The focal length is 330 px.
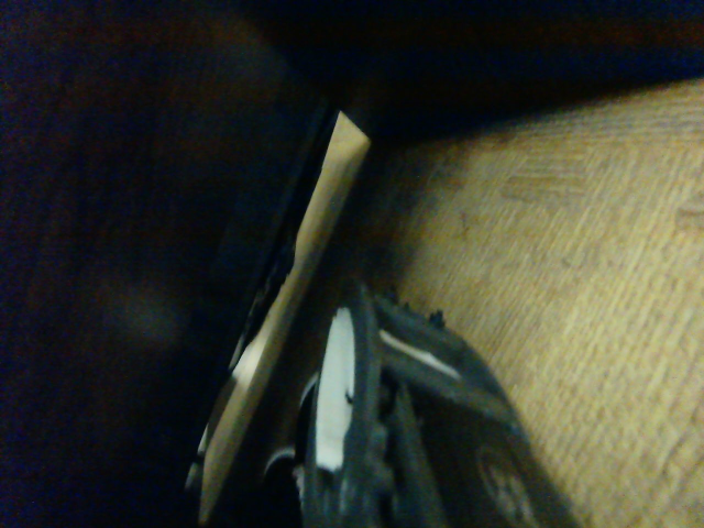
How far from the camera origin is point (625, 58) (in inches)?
3.43

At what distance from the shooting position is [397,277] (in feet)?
0.544

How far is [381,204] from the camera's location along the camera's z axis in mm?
222

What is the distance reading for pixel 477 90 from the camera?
0.140 meters

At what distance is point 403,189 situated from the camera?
0.200 meters

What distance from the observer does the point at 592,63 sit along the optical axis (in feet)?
0.312

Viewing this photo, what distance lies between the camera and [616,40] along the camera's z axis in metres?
0.084
